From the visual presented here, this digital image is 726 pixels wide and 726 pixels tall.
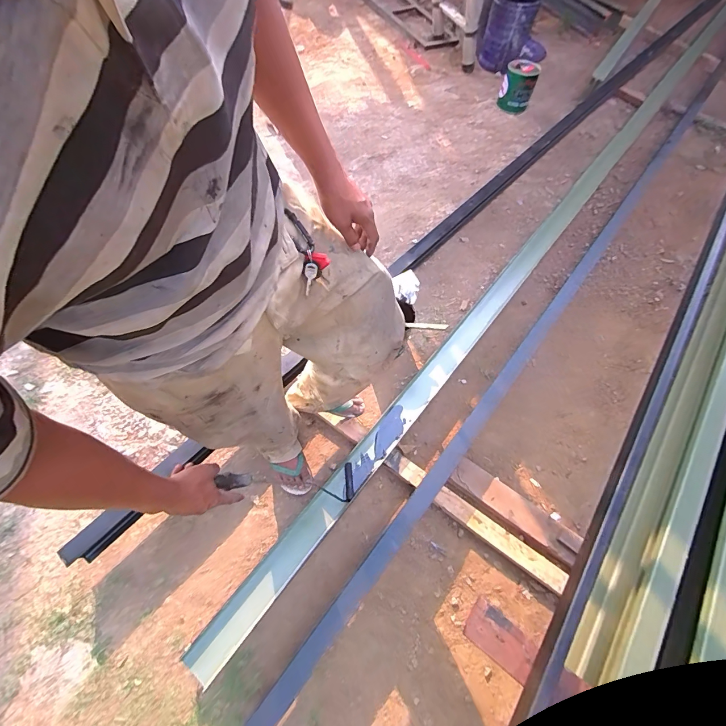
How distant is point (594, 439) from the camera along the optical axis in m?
1.267

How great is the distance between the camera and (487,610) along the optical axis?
84.7 cm

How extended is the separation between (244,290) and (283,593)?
3.250ft

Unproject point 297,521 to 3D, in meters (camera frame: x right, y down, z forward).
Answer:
(-0.189, 0.462, 1.041)

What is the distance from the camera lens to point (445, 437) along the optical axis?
124.5cm

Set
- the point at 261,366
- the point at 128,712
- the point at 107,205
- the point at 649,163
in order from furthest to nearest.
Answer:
the point at 649,163 > the point at 128,712 > the point at 261,366 > the point at 107,205

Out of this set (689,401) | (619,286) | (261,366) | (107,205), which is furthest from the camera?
(619,286)

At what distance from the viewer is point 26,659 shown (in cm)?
95.2

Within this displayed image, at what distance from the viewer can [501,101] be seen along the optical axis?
2138mm

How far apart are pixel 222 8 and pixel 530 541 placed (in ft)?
4.275

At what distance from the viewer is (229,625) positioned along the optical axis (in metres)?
0.937

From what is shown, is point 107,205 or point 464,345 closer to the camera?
point 107,205

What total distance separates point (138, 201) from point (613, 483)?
118.3 cm

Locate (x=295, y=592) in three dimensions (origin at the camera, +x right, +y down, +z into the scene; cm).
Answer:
(-19.5, 65.7, 102.7)

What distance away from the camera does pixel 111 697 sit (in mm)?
929

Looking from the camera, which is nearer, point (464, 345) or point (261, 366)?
point (261, 366)

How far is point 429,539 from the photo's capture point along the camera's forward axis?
1.114m

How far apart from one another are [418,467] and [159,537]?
2.713 ft

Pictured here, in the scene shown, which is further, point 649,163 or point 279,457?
point 649,163

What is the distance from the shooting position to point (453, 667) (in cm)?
98.7

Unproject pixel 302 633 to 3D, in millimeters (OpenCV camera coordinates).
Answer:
(-164, 731, 969)

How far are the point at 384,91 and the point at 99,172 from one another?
2.572m

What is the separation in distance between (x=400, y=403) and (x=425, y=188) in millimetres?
1175
